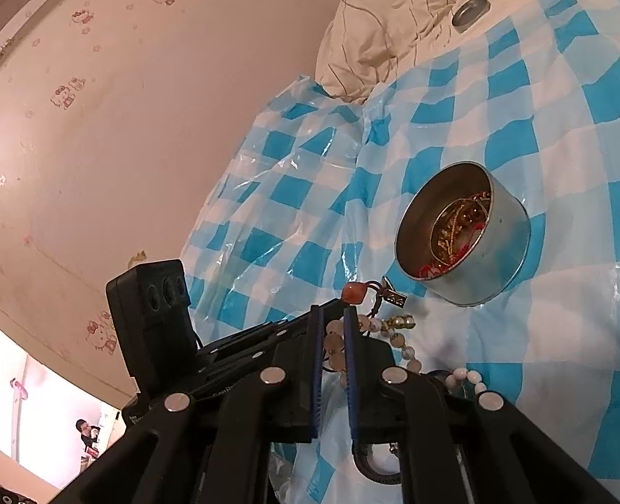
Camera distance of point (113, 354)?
~0.709 m
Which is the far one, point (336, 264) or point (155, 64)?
Point (155, 64)
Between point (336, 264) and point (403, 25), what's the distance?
~0.696 m
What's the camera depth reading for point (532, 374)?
~0.122 m
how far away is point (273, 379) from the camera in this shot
~0.078 m
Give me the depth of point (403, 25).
~0.629 m
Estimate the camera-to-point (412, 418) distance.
~0.061 m
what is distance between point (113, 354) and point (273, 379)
~0.875 m
